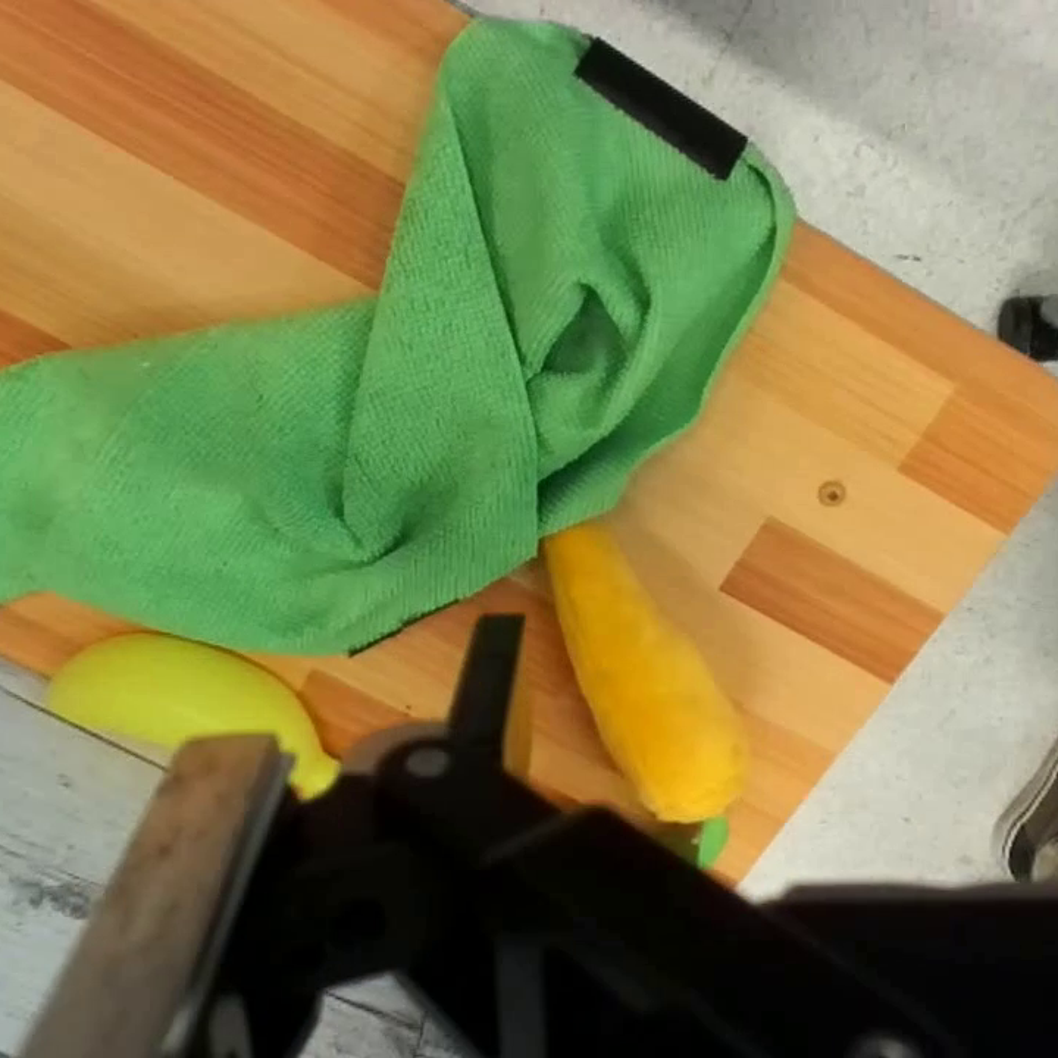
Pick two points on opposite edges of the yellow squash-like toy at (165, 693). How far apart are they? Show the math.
True size ~ 8.2 cm
Endpoints: (63, 664), (319, 737)
Size in the image = sqrt((319 - 63)**2 + (737 - 664)**2) = 266 px
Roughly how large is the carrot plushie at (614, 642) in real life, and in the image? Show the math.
True size ~ 9.5 cm
Endpoints: (549, 543), (725, 813)
Size in the image = sqrt((725 - 549)**2 + (813 - 543)**2) = 322 px
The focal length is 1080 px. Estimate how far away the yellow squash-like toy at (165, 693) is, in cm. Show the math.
Depth = focal length * true size / size in the image = 1080 * 8.2 / 266 = 33.3 cm
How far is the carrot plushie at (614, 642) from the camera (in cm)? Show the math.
Depth = focal length * true size / size in the image = 1080 * 9.5 / 322 = 31.9 cm
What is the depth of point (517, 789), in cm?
11.2
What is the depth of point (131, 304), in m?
0.32
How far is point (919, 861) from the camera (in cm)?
119.5
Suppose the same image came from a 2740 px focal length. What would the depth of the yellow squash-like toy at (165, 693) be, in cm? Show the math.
Depth = focal length * true size / size in the image = 2740 * 8.2 / 266 = 84.5 cm
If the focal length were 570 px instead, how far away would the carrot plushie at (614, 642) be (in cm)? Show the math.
Depth = focal length * true size / size in the image = 570 * 9.5 / 322 = 16.8 cm
